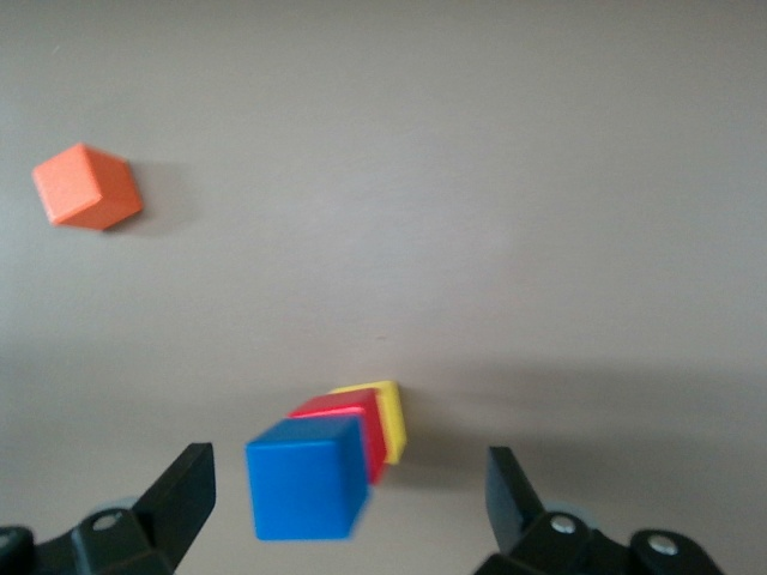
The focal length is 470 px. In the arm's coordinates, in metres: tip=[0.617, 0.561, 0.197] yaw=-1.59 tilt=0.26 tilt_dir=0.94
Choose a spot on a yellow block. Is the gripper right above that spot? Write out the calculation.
Yellow block: at (387, 395)
Where the gripper would land: (425, 372)
Gap right in the picture ~ -0.027 m
Gap up in the picture ~ -0.016 m
Picture right, in the arm's axes = (cos(yaw), sin(yaw)) = (cos(-1.59), sin(-1.59)) = (-0.019, -1.000)
Picture up, in the arm's axes = (-sin(yaw), cos(yaw)) = (1.000, -0.019)
Move = gap right * picture right + gap up * picture up = -0.027 * (-0.019, -1.000) + (-0.016) * (1.000, -0.019) = (-0.015, 0.027) m
Target = tip + move = (0.617, 0.561) + (-0.015, 0.027) = (0.602, 0.588) m
Distance to move = sqrt((-0.015)**2 + 0.027**2) = 0.031 m
Lined up (within 0.02 m)? 0.031 >= 0.02, so no
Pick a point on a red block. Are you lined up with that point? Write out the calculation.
Red block: at (361, 401)
Where the gripper would land: (425, 372)
Gap right in the picture ~ -0.028 m
Gap up in the picture ~ -0.006 m
Picture right, in the arm's axes = (cos(yaw), sin(yaw)) = (cos(-1.59), sin(-1.59)) = (-0.019, -1.000)
Picture up, in the arm's axes = (-sin(yaw), cos(yaw)) = (1.000, -0.019)
Move = gap right * picture right + gap up * picture up = -0.028 * (-0.019, -1.000) + (-0.006) * (1.000, -0.019) = (-0.005, 0.028) m
Target = tip + move = (0.617, 0.561) + (-0.005, 0.028) = (0.612, 0.589) m
Distance to move = sqrt((-0.005)**2 + 0.028**2) = 0.028 m
Lined up (within 0.02 m)? 0.028 >= 0.02, so no
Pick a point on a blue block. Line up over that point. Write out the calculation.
Blue block: at (307, 473)
Where the gripper would land: (425, 372)
Gap right in the picture ~ -0.038 m
Gap up in the picture ~ -0.027 m
Picture right, in the arm's axes = (cos(yaw), sin(yaw)) = (cos(-1.59), sin(-1.59)) = (-0.019, -1.000)
Picture up, in the arm's axes = (-sin(yaw), cos(yaw)) = (1.000, -0.019)
Move = gap right * picture right + gap up * picture up = -0.038 * (-0.019, -1.000) + (-0.027) * (1.000, -0.019) = (-0.026, 0.039) m
Target = tip + move = (0.617, 0.561) + (-0.026, 0.039) = (0.591, 0.600) m
Distance to move = sqrt((-0.026)**2 + 0.039**2) = 0.047 m
Lined up before moving (within 0.02 m)? 0.047 >= 0.02, so no
